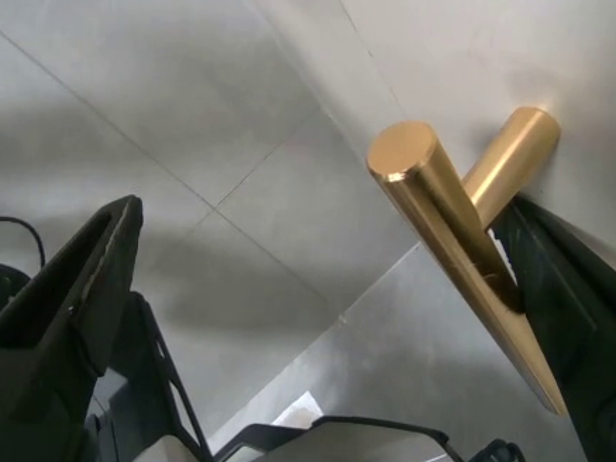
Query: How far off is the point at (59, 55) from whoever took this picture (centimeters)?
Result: roughly 44.4cm
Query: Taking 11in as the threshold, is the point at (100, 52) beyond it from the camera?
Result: yep
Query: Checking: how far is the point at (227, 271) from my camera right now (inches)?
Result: roughly 27.9in
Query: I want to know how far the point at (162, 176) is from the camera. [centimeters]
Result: roughly 57.4cm
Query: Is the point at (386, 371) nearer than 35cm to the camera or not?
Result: nope
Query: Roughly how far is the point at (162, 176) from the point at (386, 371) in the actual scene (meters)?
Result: roughly 0.490m
